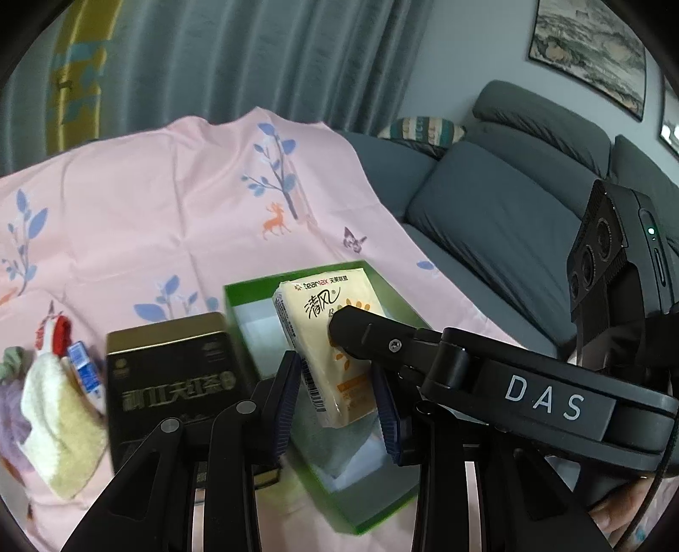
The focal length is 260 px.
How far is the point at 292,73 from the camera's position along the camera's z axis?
28.67 inches

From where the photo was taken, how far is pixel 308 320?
4.61 inches

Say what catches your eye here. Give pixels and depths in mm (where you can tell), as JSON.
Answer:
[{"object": "pink printed sheet", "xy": [170, 212], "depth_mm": 397}, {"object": "cream towel", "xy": [64, 433]}, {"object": "small blue carton", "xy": [83, 365]}, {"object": "grey sofa", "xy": [488, 204], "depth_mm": 617}, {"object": "yellow tissue pack", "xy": [323, 336], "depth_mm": 117}, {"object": "black tea tin", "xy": [170, 374], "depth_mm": 158}]

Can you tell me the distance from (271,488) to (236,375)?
0.120 metres

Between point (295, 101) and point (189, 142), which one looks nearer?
point (189, 142)

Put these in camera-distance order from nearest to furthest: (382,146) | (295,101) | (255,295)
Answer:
(255,295) < (382,146) < (295,101)

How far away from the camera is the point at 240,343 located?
210 mm

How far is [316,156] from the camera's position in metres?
0.531

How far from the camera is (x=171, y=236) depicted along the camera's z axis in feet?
1.328

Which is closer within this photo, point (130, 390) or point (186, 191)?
point (130, 390)

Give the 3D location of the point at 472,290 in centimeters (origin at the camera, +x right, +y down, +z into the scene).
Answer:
(33.8, 0.0, 58.9)

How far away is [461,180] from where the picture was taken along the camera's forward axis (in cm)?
67.1

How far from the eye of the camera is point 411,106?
106.2 cm

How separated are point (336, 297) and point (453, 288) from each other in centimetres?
47.5

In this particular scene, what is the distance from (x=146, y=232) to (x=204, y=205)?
0.124 meters

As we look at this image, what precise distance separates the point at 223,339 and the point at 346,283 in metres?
0.127

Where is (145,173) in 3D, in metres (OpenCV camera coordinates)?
(-0.354, -0.217, 0.352)

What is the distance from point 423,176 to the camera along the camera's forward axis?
2.607 feet
